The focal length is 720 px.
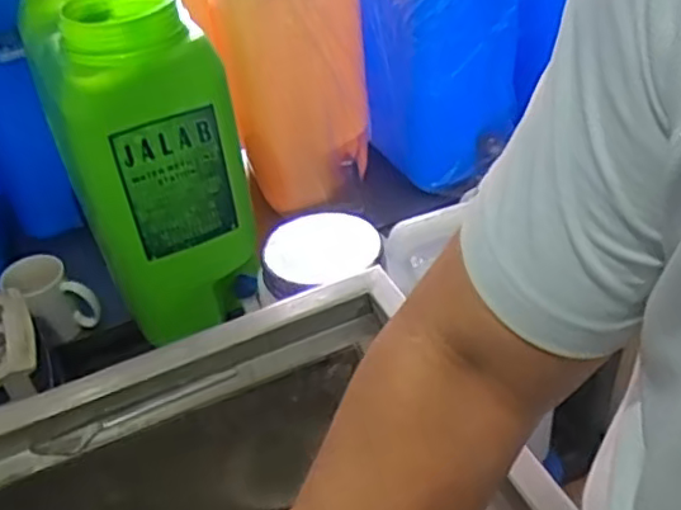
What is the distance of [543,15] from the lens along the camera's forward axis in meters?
0.980

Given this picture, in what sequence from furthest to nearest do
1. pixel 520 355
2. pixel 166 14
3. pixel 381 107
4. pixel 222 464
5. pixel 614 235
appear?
pixel 381 107
pixel 222 464
pixel 166 14
pixel 520 355
pixel 614 235

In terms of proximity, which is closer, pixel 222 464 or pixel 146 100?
pixel 146 100

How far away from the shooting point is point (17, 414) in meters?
0.553

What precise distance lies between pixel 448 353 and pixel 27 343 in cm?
55.2

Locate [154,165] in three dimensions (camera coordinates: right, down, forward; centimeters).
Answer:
(-19.1, -9.2, 74.1)

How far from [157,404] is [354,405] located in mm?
273

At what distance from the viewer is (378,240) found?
0.702 meters

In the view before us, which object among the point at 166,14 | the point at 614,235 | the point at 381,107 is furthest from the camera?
the point at 381,107

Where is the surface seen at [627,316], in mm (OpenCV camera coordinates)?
(121, 26, 304)

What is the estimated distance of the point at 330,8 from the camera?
967 mm

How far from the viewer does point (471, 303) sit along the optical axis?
35.3 centimetres

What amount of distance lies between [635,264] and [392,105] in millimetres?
772

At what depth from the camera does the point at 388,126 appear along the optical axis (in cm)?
105.6

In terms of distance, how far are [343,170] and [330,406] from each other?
51.3 cm

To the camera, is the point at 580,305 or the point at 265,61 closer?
the point at 580,305

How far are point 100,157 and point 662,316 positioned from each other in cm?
59.1

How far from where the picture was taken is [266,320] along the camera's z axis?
2.001 ft

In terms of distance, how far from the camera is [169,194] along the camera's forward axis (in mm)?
765

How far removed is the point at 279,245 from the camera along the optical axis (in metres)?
0.710

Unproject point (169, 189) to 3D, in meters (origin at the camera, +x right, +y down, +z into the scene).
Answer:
(-0.180, -0.069, 0.762)

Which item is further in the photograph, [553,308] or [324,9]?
[324,9]

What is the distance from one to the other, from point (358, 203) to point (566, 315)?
83.6 centimetres
